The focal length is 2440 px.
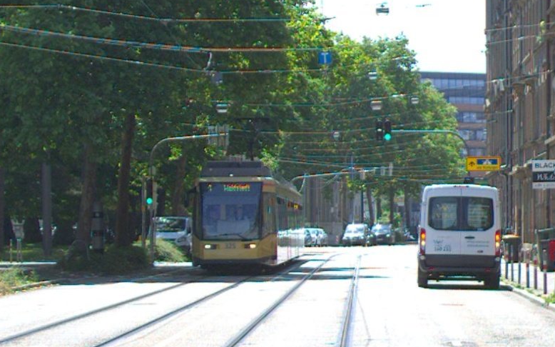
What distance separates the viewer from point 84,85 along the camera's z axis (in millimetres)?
70564

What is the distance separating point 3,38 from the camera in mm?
77996

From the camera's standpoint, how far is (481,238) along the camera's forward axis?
194 ft

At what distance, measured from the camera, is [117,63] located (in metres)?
72.1

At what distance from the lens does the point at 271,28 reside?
77864 mm

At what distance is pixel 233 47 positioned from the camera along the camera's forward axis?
259ft

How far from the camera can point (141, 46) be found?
7308 cm

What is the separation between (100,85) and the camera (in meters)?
70.7

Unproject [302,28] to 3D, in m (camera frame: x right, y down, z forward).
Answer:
(0.81, -4.62, 78.86)

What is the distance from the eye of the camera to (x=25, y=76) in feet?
232
